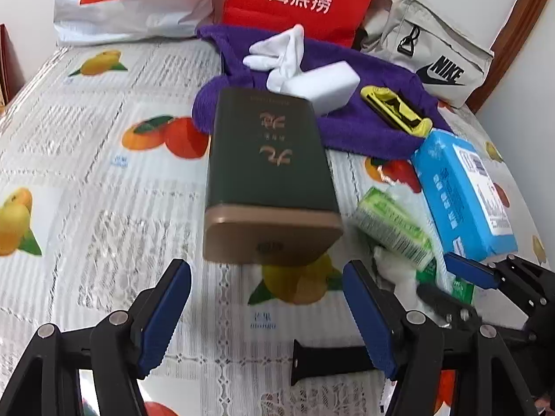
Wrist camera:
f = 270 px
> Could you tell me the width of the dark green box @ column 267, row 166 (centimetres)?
7.7
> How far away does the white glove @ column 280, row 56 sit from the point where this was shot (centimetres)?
29.9
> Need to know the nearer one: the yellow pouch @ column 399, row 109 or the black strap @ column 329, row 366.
black strap
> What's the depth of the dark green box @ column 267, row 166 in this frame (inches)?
6.3
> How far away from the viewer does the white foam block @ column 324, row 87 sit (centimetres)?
23.7
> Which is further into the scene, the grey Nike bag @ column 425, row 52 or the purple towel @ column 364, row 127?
grey Nike bag
